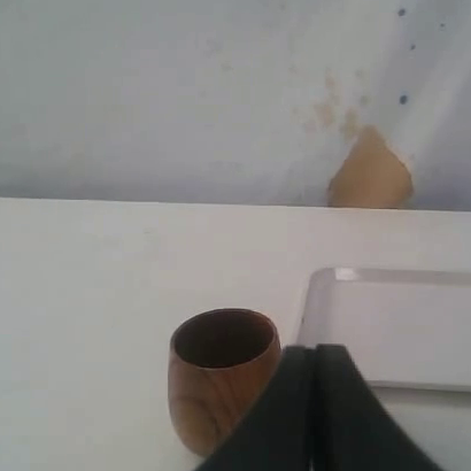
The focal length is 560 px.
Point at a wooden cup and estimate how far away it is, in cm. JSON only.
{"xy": [223, 372], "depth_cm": 31.7}
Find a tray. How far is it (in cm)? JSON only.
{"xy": [455, 332], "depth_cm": 48.2}
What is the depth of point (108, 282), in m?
0.565
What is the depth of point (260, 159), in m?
0.760
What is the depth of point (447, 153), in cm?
73.4
